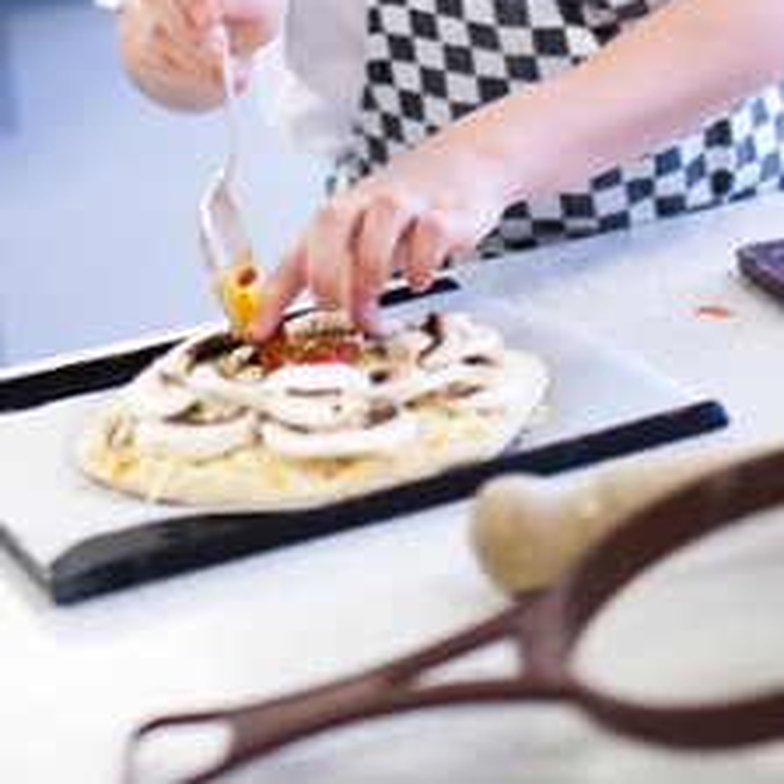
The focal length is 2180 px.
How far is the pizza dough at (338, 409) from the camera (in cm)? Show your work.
Edges: (73, 453), (545, 367)
True size ≈ 24.5 cm
Apparent size = √((545 - 73)² + (453 - 367)²) = 480 px
Distance = focal length · true size / apparent size = 2180 · 24.5 / 480 = 111.3 cm
